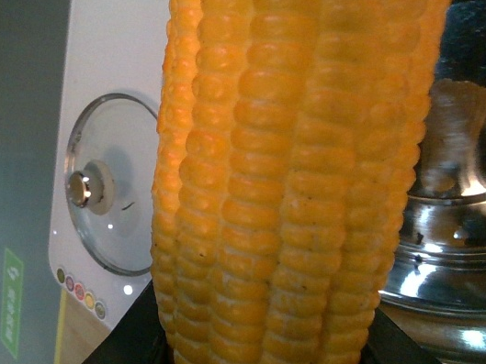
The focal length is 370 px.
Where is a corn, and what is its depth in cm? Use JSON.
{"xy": [299, 64], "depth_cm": 5.4}
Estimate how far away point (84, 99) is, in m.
0.507
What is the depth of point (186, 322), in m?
0.063
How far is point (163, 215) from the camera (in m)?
0.065
